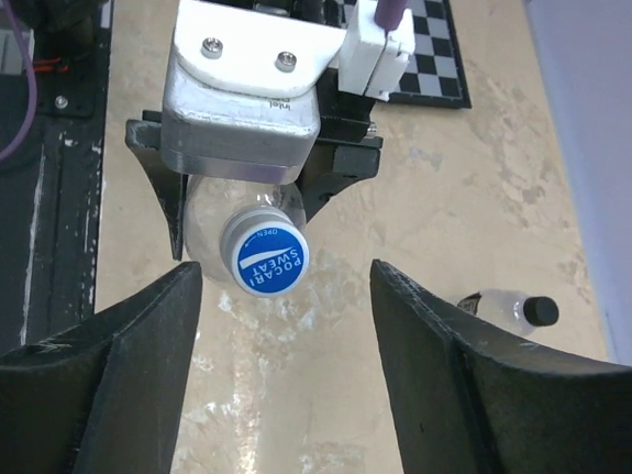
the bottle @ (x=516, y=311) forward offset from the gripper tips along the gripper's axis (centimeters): 13
